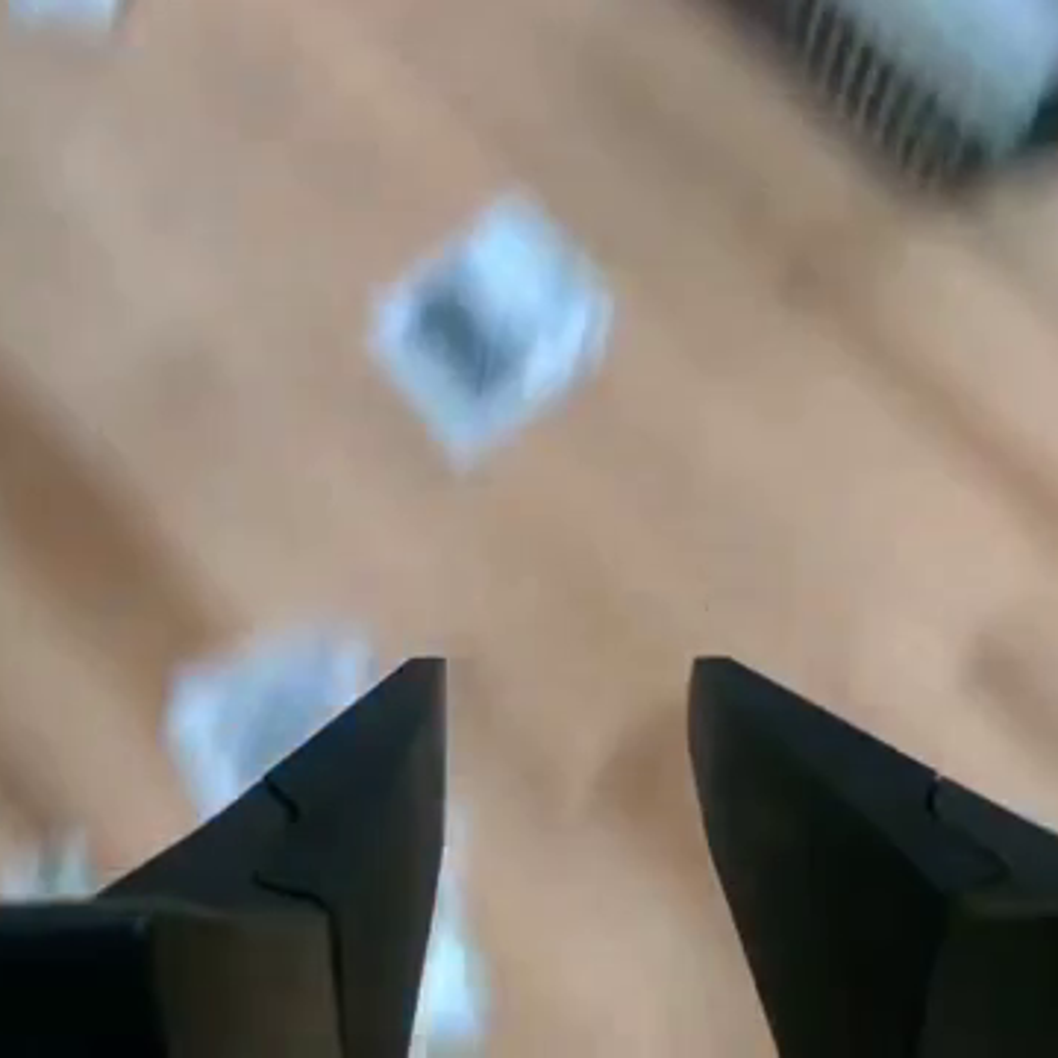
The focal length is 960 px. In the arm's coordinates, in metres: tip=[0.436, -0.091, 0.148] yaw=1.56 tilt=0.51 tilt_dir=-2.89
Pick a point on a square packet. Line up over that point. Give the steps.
Square packet: pixel (480, 318)
Going straight down, the gripper lands at: (609, 669)
Gap right in the picture: about -0.034 m
Gap up in the picture: about 0.096 m
Picture right, in the arm's axes = (cos(yaw), sin(yaw)) = (cos(1.56), sin(1.56)) = (0.011, 1.000)
Picture up, in the arm's axes = (-sin(yaw), cos(yaw)) = (-1.000, 0.011)
Move = gap right * picture right + gap up * picture up = -0.034 * (0.011, 1.000) + 0.096 * (-1.000, 0.011) = (-0.096, -0.033) m
Goal = tip + move = (0.436, -0.091) + (-0.096, -0.033) = (0.340, -0.124) m
Length of the move = sqrt((-0.096)^2 + (-0.033)^2) = 0.102 m
Lined up already (within 0.02 m)? 0.102 >= 0.02, so no
